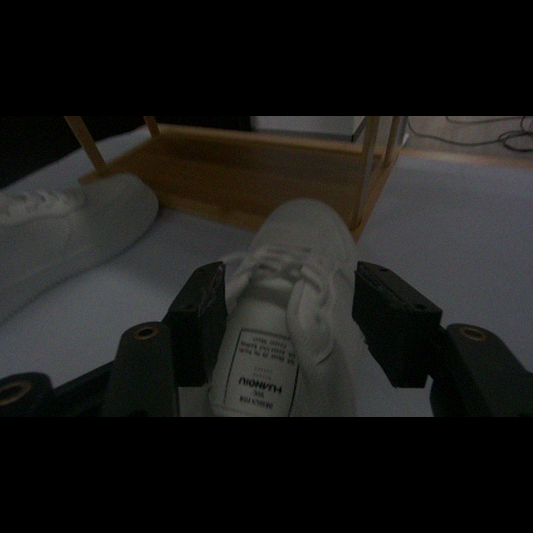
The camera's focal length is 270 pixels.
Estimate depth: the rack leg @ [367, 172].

0.251 metres

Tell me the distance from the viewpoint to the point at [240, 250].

0.302 metres

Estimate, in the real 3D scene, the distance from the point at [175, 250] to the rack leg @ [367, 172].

0.220 metres

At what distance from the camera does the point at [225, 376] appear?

0.137 metres

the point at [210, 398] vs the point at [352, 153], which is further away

the point at [352, 153]

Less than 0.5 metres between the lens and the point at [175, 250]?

yes

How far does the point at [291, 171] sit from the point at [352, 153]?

0.100 metres

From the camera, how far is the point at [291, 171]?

0.394 metres

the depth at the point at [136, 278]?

0.294 metres

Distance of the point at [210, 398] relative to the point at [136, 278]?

0.203 metres

